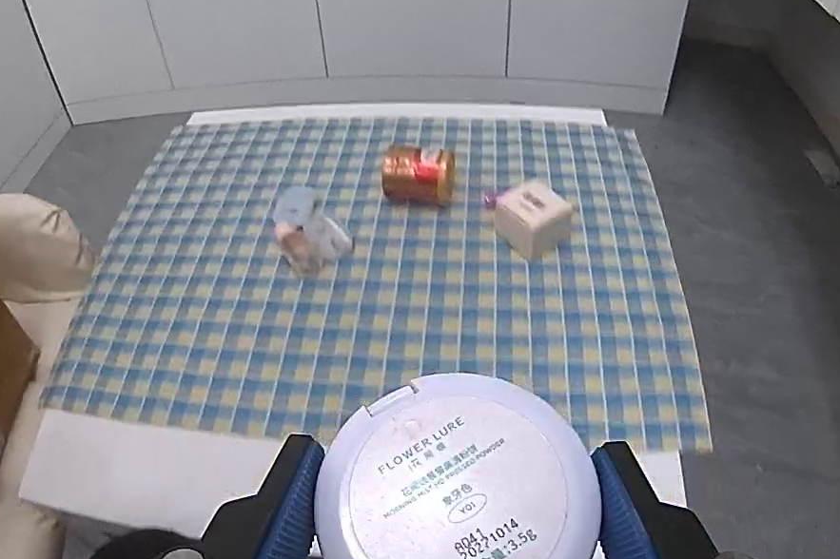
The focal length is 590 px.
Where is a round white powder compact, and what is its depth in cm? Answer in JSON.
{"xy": [455, 510], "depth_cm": 10.2}
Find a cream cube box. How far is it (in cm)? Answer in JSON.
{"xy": [533, 217], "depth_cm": 52.1}
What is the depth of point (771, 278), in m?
1.134
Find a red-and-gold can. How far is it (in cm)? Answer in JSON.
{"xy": [419, 174], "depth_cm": 55.6}
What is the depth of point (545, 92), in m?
1.469
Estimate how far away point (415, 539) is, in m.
0.099
